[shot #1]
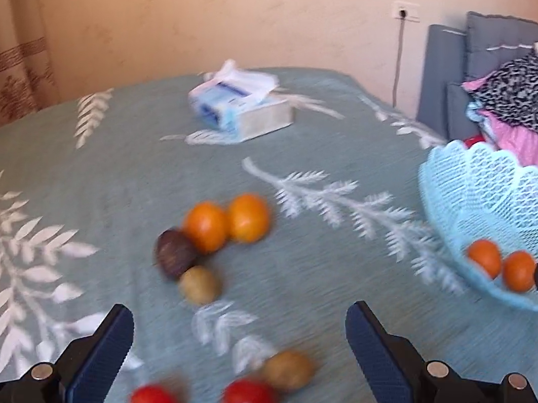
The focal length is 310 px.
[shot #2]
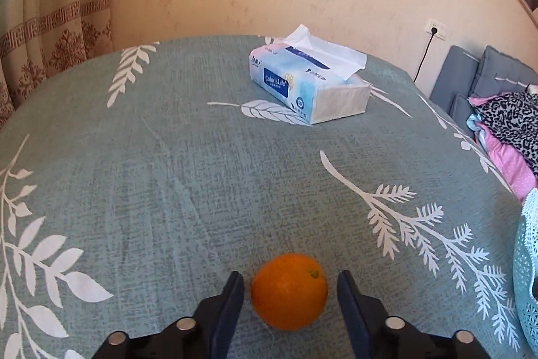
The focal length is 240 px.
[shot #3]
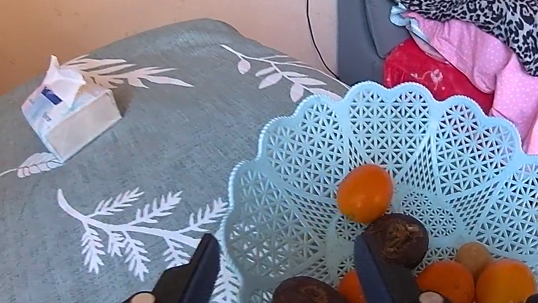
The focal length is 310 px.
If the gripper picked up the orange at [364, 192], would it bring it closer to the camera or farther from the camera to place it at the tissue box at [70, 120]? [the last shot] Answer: Farther.
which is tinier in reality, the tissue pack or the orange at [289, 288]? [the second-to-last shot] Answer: The orange.
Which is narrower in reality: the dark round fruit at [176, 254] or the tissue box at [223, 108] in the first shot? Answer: The dark round fruit.
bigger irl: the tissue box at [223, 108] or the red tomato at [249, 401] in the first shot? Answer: The tissue box.
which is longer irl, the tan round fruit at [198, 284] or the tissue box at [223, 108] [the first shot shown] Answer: The tissue box.
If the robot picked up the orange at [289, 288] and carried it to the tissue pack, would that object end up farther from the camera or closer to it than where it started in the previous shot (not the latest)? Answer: Farther.
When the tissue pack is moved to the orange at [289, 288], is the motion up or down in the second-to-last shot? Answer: Down.
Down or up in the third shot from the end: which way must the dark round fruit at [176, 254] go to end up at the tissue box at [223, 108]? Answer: Up.
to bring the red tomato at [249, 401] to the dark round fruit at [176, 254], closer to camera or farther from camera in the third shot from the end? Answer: Farther.
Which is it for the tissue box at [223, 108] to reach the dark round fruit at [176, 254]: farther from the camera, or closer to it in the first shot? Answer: Closer.
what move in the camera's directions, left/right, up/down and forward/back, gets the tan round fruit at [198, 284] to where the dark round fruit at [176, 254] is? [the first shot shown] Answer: 19 mm left, 19 mm up, 15 mm forward.
